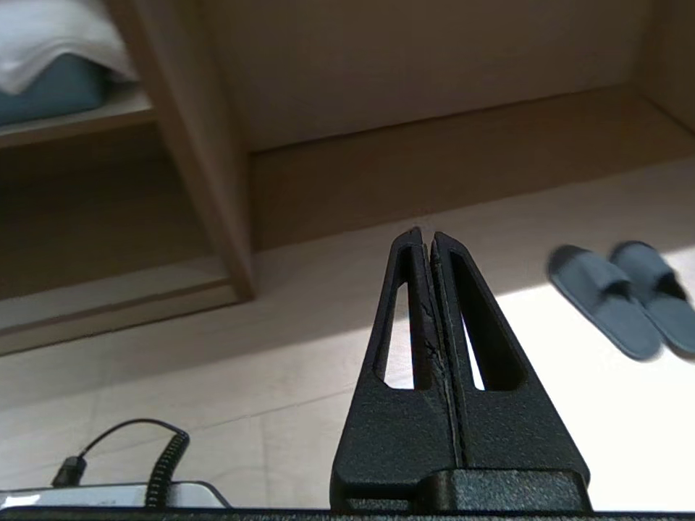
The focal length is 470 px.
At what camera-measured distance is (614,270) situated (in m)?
0.81

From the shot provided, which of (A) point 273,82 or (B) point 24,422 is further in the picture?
(A) point 273,82

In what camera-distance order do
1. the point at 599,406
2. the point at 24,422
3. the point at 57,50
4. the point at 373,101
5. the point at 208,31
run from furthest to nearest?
the point at 373,101 > the point at 208,31 > the point at 24,422 > the point at 599,406 > the point at 57,50

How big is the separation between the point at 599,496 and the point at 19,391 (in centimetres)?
96.9

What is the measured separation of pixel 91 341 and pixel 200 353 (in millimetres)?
226

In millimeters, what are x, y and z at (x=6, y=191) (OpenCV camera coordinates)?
(-810, -165, 1192)

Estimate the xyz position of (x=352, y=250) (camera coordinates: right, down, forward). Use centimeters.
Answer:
(1.2, -2.3, 102.3)

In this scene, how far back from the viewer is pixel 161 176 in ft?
3.79

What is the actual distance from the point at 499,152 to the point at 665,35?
21.56 inches

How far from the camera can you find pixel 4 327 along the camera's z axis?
898mm

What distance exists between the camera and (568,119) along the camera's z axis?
1.25 metres

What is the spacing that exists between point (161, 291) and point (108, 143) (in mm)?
496

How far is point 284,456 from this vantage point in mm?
738

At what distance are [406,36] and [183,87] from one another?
65.4cm

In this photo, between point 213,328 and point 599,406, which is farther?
point 213,328

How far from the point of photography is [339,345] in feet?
2.83

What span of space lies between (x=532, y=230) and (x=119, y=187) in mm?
955

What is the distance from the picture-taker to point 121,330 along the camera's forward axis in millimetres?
953

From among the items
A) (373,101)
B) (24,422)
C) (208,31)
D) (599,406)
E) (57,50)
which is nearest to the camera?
(57,50)

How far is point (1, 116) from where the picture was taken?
2.164ft

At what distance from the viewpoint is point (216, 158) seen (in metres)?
0.84

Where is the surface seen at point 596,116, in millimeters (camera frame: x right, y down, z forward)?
(694, -402, 1242)

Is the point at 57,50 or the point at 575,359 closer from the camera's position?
the point at 57,50
